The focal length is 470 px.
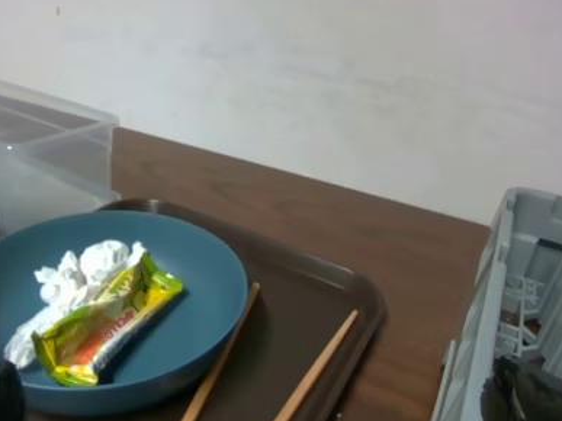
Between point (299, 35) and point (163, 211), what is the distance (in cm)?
28.0

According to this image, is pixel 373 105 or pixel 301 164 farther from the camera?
pixel 301 164

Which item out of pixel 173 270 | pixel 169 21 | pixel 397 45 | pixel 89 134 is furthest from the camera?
pixel 169 21

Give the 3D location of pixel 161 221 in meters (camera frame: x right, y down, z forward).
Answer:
(-0.105, 0.010, 0.406)

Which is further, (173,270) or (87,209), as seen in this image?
(87,209)

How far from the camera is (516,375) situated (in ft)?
0.290

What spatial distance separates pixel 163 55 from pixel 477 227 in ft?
1.588

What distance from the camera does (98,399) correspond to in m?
0.248

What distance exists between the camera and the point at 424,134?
0.580 meters

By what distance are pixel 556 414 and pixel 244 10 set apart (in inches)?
24.20

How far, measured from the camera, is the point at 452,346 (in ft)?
1.187

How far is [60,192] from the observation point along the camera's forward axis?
17.15 inches

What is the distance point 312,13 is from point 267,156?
19.4 centimetres

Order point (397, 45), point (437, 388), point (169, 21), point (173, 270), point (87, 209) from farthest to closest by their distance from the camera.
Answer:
point (169, 21), point (397, 45), point (87, 209), point (173, 270), point (437, 388)

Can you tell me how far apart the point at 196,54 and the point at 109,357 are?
1.579 feet

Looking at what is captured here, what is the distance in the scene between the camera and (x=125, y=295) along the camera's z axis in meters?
0.330

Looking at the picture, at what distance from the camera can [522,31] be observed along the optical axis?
0.506 m

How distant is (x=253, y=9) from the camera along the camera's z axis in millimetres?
606

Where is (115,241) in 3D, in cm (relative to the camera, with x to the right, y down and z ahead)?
(-14.2, 2.7, 39.3)

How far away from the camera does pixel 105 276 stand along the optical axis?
35.8 cm

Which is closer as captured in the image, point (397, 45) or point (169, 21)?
point (397, 45)

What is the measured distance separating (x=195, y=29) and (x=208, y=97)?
0.303ft

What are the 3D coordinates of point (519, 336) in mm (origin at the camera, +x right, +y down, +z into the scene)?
(193, 103, 392)
